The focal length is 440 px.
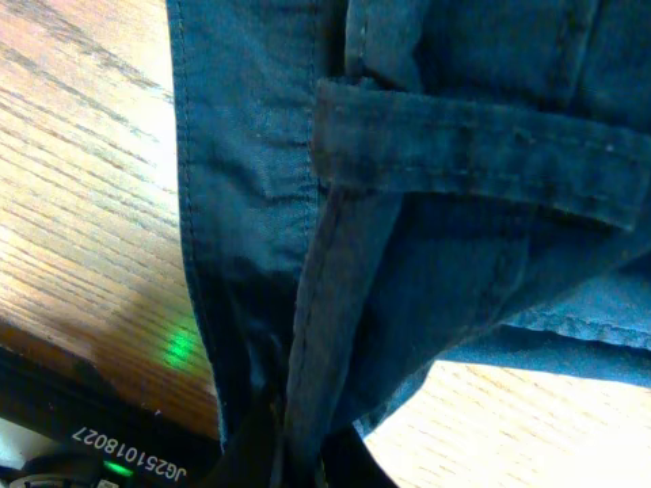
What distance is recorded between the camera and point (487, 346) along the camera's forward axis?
0.148 m

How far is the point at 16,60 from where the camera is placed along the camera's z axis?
12.0 centimetres

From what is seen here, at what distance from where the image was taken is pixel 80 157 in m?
0.133

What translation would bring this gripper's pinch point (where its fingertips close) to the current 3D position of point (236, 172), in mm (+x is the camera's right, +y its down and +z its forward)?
(-19, -55, 37)

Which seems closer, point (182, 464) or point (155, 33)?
point (155, 33)

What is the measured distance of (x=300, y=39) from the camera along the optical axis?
0.115 meters

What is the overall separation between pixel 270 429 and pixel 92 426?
0.427 feet

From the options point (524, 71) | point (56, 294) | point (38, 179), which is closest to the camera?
point (524, 71)

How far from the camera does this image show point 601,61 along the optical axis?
114 millimetres

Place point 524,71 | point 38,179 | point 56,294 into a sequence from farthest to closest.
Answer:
point 56,294, point 38,179, point 524,71

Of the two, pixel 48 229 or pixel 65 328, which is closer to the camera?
pixel 48 229

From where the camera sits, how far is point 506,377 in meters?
0.163

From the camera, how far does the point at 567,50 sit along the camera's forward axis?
11.2 centimetres

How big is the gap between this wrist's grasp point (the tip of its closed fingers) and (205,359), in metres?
0.085

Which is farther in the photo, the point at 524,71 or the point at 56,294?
the point at 56,294

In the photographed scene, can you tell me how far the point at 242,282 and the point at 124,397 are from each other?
0.086 m

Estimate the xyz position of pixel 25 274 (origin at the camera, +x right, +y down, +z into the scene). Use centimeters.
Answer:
(-11.2, 1.1, 15.5)

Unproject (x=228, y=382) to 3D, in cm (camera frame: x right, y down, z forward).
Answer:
(-3.5, 5.0, 15.6)

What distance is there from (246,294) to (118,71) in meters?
0.078

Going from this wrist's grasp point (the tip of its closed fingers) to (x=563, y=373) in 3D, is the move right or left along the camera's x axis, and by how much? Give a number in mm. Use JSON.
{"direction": "right", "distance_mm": 88}

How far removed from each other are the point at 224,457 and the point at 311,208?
3.34 inches

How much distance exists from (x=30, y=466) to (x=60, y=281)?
7.2 centimetres

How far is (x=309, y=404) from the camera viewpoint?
7.9cm

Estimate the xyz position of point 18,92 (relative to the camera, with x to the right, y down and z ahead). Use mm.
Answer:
(-92, -45, 125)

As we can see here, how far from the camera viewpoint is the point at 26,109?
0.127 m

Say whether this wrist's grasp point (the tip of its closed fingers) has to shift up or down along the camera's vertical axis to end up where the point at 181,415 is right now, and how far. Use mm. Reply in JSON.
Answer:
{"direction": "down", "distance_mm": 40}

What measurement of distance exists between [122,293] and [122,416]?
56 mm
